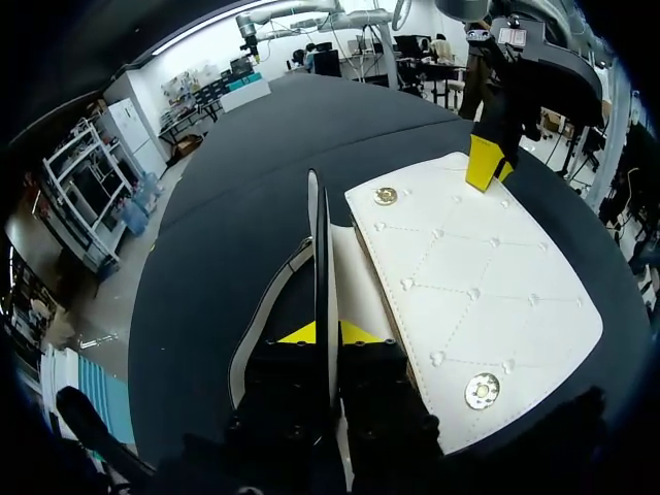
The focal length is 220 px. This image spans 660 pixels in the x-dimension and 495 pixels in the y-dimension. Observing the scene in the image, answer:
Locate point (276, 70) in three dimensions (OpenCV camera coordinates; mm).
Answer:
(-1271, -4204, 3893)

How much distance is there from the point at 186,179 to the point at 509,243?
0.63 m

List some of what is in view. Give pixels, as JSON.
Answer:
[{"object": "bag", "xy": [321, 237]}]

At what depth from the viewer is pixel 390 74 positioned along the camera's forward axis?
1.76 metres

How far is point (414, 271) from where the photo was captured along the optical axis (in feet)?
0.42

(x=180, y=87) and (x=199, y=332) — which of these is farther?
(x=180, y=87)

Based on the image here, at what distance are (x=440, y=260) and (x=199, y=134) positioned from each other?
5.79m

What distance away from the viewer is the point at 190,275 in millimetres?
238

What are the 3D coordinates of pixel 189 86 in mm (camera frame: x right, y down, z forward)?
(-3369, -3821, 3341)

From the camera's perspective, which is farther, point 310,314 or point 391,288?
point 310,314

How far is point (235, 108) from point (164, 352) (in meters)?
1.36

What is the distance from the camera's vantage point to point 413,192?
16.3 cm

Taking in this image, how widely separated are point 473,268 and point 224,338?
212mm

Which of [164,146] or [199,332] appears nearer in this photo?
[199,332]

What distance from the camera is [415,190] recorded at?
0.537ft

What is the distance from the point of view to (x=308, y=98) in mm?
681

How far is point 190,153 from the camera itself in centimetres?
399.6

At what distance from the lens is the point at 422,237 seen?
0.455 feet
